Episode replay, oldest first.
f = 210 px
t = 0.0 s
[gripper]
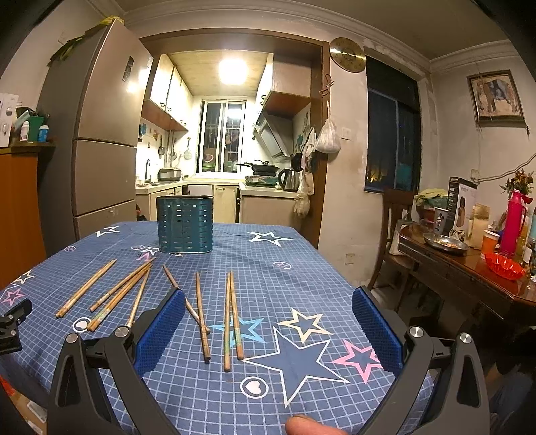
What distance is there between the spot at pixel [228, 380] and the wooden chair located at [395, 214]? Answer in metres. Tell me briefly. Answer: Somewhere around 1.82 m.
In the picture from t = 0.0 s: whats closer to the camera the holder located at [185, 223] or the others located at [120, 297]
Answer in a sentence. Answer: The others are nearer.
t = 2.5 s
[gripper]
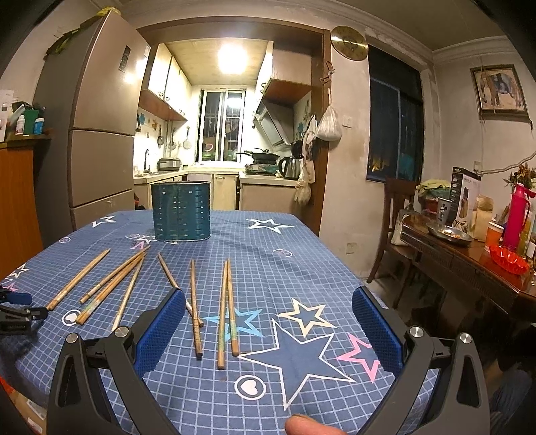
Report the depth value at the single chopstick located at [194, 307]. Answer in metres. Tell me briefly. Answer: 0.24 m or so.
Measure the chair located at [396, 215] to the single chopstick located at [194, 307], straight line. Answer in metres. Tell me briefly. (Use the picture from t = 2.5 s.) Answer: ~1.75 m
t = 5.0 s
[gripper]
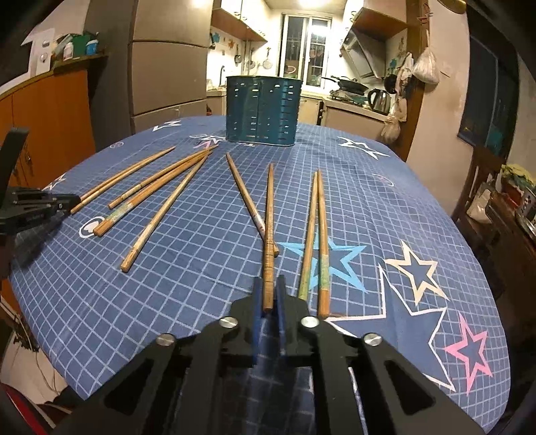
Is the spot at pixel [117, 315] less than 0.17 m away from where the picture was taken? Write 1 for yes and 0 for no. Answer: 1
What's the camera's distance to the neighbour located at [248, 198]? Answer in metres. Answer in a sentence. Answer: It's 0.21 m away.
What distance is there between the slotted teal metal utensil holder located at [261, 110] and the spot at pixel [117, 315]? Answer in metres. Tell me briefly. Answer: Roughly 0.38 m.
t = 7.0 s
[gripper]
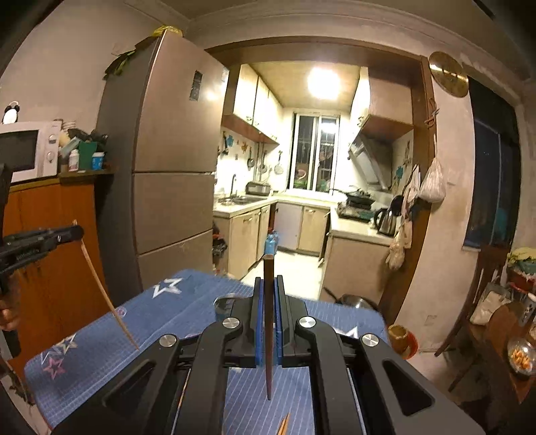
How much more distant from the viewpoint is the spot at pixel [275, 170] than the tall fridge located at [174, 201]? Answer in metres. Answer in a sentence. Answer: It's 2.39 m deeper.
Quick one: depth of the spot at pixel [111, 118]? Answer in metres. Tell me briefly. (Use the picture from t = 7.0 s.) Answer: 0.72 m from the camera.
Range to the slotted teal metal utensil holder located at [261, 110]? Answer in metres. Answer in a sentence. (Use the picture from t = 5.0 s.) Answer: It's 0.35 m away.
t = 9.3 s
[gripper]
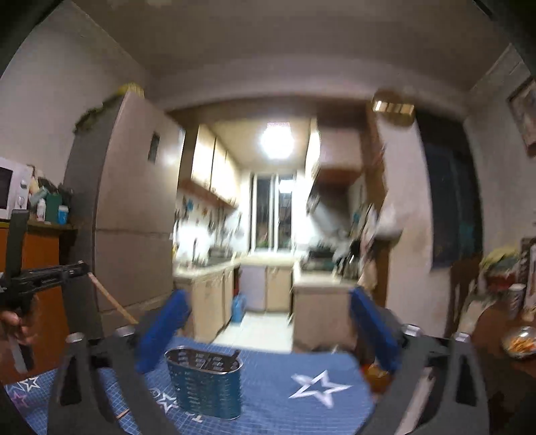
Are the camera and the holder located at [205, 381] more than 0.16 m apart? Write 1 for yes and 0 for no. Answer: 1
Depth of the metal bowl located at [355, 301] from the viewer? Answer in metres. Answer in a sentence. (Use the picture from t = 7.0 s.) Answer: It's about 1.38 m away.
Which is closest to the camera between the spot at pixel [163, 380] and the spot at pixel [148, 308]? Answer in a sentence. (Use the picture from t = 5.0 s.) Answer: The spot at pixel [163, 380] is closest.
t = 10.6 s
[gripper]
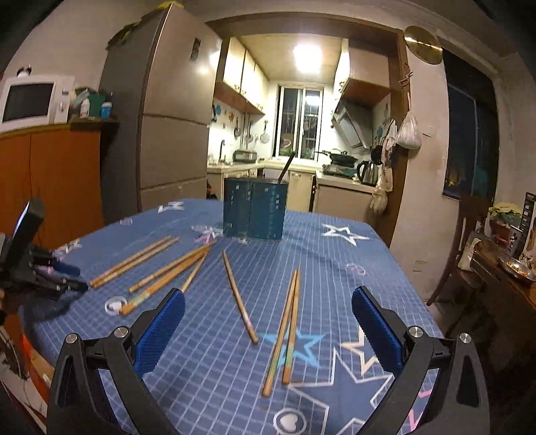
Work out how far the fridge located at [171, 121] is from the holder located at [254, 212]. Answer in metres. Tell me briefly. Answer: 0.78 m
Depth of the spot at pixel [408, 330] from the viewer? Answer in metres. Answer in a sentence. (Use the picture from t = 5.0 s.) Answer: I'd say 0.11 m.
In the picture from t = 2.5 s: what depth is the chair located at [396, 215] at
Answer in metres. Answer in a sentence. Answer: That's 1.51 m.
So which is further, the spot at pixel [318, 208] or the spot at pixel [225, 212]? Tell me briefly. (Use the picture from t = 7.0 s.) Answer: Looks like the spot at pixel [318, 208].
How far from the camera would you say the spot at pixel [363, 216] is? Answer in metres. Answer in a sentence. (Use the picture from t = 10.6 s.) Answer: The spot at pixel [363, 216] sits about 1.53 m away.
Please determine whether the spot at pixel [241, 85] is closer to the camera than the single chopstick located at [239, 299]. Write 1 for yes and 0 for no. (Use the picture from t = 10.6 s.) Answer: 0
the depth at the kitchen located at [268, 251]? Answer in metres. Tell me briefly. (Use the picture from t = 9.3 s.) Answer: Somewhere near 3.49 m.
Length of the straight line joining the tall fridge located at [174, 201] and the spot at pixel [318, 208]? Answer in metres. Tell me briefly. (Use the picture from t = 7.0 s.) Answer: Looks like 2.22 m.
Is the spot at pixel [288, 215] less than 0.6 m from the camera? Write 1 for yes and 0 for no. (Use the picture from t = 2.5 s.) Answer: 0
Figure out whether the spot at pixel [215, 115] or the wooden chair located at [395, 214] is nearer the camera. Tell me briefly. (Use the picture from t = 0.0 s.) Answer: the wooden chair located at [395, 214]
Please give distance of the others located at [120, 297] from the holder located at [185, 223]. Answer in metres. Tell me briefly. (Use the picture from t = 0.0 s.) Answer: Around 0.25 m.
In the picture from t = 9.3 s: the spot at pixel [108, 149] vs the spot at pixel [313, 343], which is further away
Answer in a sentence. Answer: The spot at pixel [313, 343] is more distant.
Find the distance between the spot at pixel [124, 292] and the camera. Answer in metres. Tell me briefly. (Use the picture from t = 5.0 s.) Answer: Around 0.12 m.
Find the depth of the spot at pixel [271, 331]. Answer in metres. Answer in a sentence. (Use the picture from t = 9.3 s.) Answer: It's 2.25 m away.
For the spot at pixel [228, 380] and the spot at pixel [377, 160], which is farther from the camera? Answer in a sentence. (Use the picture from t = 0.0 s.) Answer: It's the spot at pixel [377, 160].
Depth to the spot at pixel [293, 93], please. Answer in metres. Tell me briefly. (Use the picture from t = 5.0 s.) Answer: About 0.32 m from the camera.
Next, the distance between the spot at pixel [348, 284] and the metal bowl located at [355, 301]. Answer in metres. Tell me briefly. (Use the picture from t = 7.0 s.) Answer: Close to 0.15 m.
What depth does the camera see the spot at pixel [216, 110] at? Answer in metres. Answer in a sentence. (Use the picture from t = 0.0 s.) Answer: The depth is 3.15 m.
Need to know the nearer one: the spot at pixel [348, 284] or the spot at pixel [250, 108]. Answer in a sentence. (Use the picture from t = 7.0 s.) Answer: The spot at pixel [348, 284] is the nearer one.
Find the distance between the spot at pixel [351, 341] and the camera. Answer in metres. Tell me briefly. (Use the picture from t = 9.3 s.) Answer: 1.34 m, roughly.
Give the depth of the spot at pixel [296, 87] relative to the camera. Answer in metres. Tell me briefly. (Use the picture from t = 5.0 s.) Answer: Approximately 0.32 m.
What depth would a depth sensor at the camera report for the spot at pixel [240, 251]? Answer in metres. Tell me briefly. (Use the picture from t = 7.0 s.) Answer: 1.98 m, roughly.
